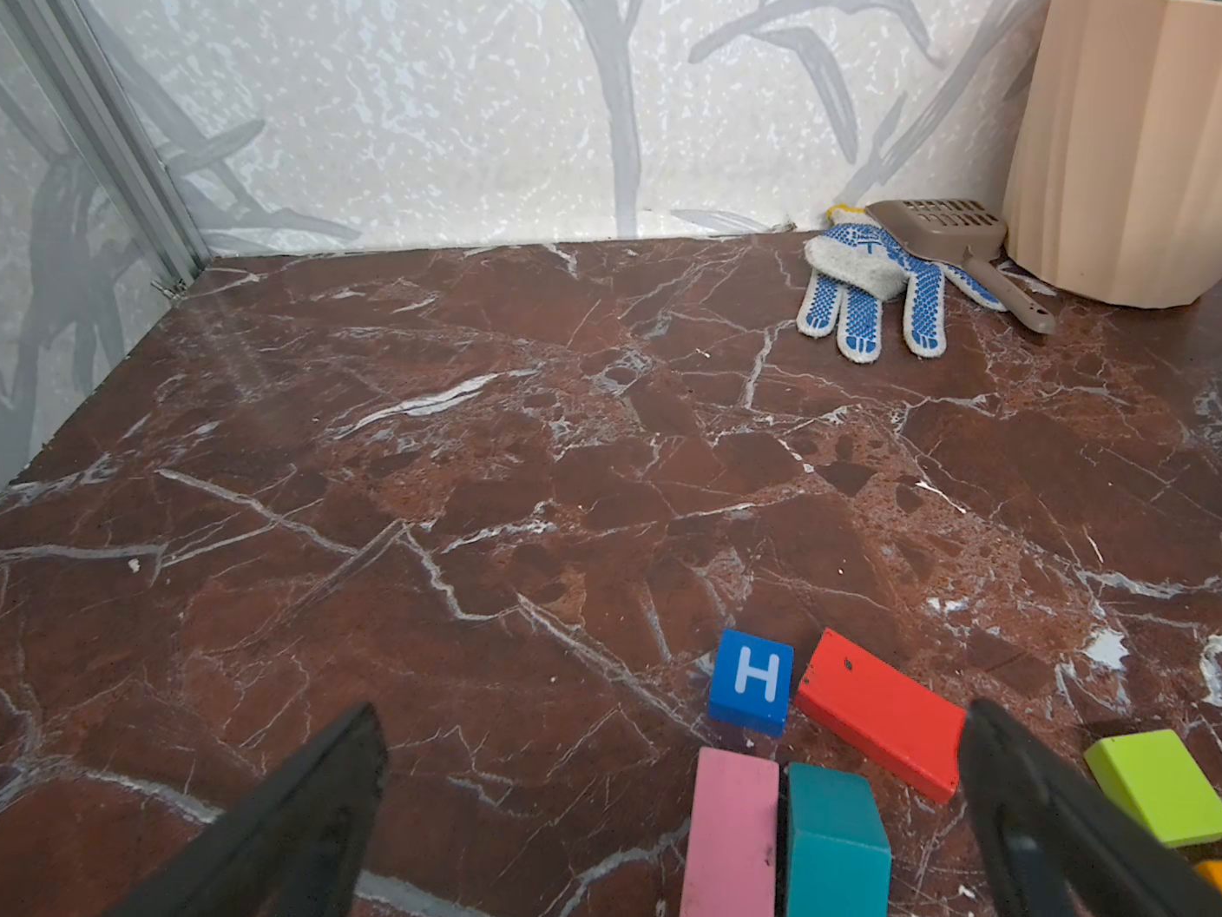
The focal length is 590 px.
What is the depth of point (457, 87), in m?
0.473
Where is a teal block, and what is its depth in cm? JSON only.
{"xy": [836, 831], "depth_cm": 18.5}
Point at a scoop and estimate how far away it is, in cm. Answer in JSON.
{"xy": [945, 231], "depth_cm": 46.9}
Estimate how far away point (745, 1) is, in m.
0.455
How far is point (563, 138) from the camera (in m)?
0.504
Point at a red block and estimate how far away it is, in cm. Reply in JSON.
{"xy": [882, 712], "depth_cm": 22.3}
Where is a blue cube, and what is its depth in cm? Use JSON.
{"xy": [754, 661], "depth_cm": 23.6}
